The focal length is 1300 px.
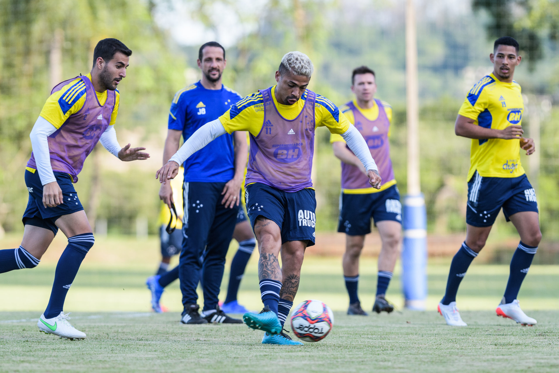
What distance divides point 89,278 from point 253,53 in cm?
2612

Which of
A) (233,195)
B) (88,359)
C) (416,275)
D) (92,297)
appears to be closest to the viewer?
(88,359)

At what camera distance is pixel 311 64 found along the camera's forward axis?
9062 mm

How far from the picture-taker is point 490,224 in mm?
11875

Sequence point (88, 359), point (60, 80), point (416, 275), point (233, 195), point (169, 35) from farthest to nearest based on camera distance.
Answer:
point (169, 35), point (60, 80), point (416, 275), point (233, 195), point (88, 359)

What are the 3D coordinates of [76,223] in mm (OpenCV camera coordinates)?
(-1474, 267, 9461)

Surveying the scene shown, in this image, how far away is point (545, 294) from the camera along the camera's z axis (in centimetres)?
2709

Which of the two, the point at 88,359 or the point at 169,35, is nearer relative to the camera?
the point at 88,359

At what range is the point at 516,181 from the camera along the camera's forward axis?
11.8 meters

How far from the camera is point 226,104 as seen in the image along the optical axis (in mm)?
12742

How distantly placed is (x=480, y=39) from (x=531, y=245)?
35363mm

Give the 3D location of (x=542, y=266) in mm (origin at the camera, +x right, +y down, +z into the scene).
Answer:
(10290, 3129, 50937)

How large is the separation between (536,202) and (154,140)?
51.2 metres

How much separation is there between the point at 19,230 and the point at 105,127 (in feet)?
218

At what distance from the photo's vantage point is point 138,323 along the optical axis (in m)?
12.1

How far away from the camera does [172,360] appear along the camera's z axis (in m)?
7.25

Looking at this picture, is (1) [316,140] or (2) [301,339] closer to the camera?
(2) [301,339]

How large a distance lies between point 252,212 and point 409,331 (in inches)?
86.7

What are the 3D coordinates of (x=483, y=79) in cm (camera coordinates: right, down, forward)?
(193, -102, 1232)

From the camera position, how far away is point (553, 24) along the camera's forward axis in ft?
146

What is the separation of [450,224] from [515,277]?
191 ft

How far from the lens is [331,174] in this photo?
77062mm

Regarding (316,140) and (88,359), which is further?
(316,140)
